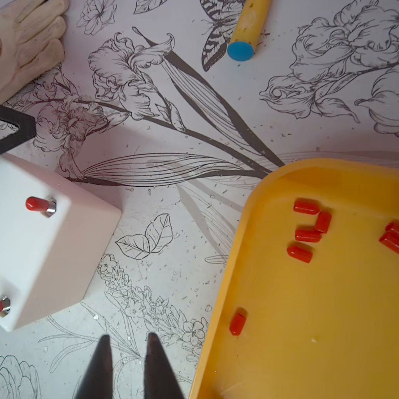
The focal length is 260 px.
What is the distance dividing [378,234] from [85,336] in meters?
0.287

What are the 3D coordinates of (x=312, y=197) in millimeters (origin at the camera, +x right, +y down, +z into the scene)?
(92, -2, 266)

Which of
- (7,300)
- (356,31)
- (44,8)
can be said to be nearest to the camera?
(7,300)

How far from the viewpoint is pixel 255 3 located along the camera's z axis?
277mm

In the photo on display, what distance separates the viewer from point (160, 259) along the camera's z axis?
0.274 meters

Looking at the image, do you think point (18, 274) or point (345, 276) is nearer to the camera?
point (18, 274)

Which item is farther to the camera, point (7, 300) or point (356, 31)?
point (356, 31)

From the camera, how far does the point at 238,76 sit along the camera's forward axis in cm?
29.4

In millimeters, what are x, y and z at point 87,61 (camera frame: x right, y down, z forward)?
(-141, -165, 312)

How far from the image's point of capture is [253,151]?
0.282 metres

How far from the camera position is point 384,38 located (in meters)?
0.288

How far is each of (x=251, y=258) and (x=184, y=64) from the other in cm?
20.4

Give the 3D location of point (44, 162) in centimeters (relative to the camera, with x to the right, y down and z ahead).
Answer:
(-19.7, -4.5, 29.8)

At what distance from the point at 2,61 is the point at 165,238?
332 mm

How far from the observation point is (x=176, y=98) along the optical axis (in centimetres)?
29.6

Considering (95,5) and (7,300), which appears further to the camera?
(95,5)

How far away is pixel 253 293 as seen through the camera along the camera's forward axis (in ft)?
0.859

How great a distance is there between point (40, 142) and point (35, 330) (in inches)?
8.66

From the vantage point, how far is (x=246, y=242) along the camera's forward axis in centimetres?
26.5

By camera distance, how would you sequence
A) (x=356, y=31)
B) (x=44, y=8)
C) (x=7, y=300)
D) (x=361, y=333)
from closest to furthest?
(x=7, y=300)
(x=361, y=333)
(x=356, y=31)
(x=44, y=8)

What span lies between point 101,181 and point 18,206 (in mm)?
118

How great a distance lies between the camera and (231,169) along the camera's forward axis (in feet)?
0.924

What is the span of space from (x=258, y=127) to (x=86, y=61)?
222 mm
